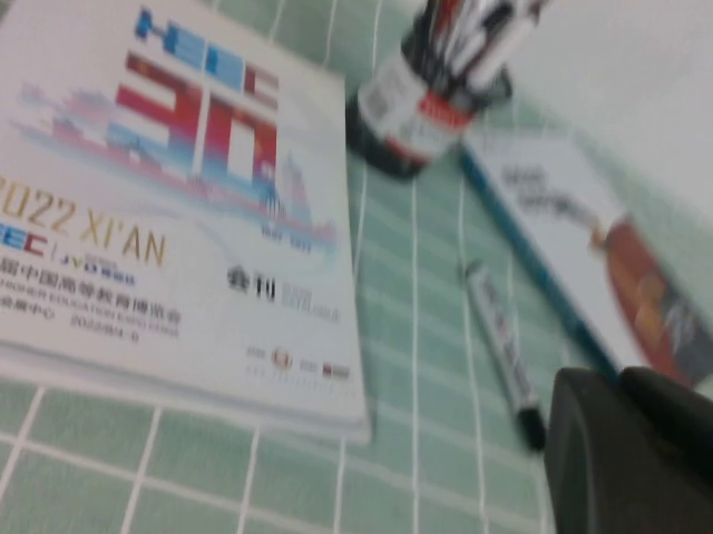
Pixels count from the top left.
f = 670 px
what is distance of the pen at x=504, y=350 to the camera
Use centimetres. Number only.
46.6
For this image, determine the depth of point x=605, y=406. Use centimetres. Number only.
9.4
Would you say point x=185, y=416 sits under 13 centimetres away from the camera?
Nope.
